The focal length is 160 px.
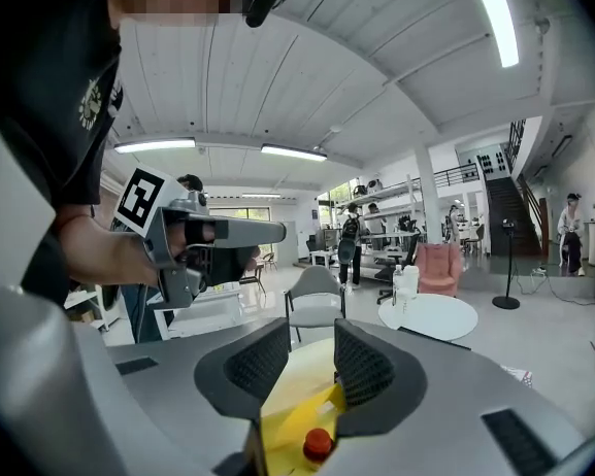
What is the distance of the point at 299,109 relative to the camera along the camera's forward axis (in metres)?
1.88

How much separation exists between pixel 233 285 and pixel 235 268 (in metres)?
0.98

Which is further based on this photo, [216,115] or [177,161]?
[177,161]

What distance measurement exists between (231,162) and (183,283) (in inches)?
150.27

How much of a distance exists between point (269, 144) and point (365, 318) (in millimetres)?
2831

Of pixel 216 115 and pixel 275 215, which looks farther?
pixel 275 215

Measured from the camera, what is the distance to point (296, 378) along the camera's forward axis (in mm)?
316

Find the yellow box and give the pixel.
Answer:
(300, 421)

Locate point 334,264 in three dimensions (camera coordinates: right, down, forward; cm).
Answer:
(91.1, 64.8, 373.4)

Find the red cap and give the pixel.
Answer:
(316, 444)

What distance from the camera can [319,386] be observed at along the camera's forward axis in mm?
280

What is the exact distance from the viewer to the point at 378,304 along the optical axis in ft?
6.50

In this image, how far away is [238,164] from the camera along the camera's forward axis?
337.0cm

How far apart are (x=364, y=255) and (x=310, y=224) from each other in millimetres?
2989

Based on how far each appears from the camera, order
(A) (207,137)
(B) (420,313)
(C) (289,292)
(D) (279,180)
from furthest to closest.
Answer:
(D) (279,180) → (A) (207,137) → (C) (289,292) → (B) (420,313)

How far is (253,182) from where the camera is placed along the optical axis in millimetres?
4423

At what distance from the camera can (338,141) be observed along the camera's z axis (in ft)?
8.87

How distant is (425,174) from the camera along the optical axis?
2191 mm

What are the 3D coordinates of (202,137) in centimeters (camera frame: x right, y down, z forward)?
(-153.9, -161.0, 209.3)
